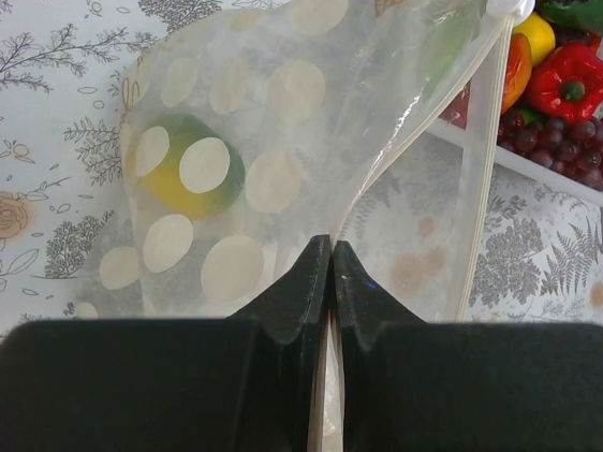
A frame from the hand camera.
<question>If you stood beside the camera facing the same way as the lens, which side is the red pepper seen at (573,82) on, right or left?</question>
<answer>Right</answer>
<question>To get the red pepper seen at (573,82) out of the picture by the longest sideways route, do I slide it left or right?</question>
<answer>Left</answer>
